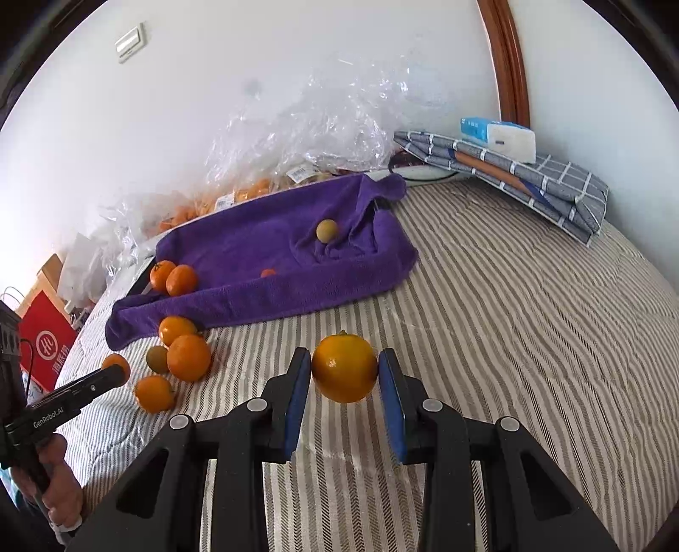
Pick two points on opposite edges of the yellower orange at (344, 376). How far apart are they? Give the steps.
Actual span ≈ 3.5 cm
Edge pixels: (344, 331), (344, 404)
Apparent span = 404 − 331 = 73 px
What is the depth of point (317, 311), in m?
0.214
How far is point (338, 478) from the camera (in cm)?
11.4
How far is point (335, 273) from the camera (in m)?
0.194
